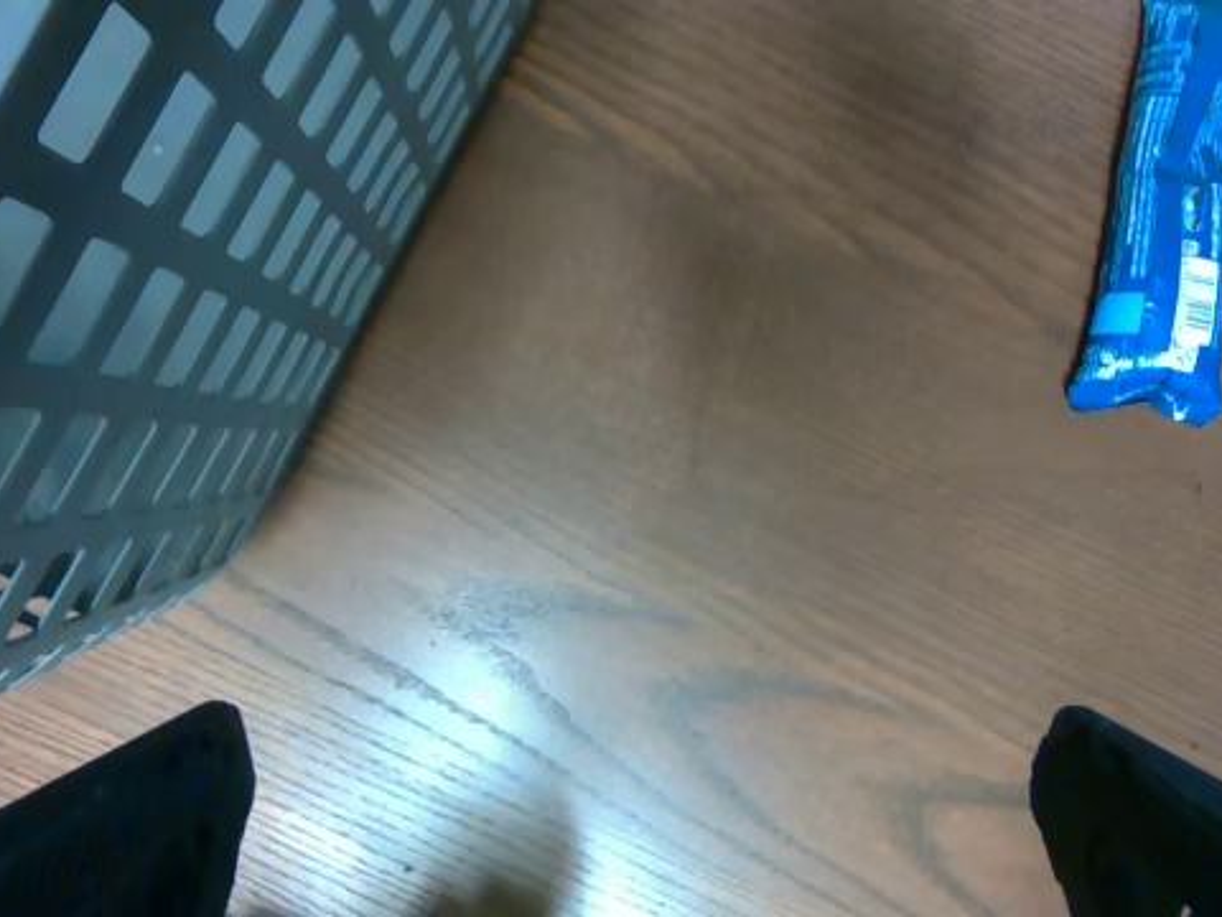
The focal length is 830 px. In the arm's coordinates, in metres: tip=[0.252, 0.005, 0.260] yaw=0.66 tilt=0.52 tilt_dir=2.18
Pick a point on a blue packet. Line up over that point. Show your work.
Blue packet: pixel (1210, 39)
Spot straight below the gripper: (614, 573)
Gap right in the image ≈ 0.256 m
Gap up in the image ≈ 0.235 m
Image right, in the arm's axes = (cos(yaw), sin(yaw)) = (cos(0.66), sin(0.66)) = (0.790, 0.613)
Image up, in the arm's axes = (-sin(yaw), cos(yaw)) = (-0.613, 0.790)
Move = gap right * image right + gap up * image up = 0.256 * (0.790, 0.613) + 0.235 * (-0.613, 0.790) = (0.058, 0.343) m
Target = tip + move = (0.252, 0.005) + (0.058, 0.343) = (0.310, 0.348) m
Length of the move = sqrt(0.058^2 + 0.343^2) = 0.348 m
Lined up before moving (within 0.02 m)? 0.348 >= 0.02, so no
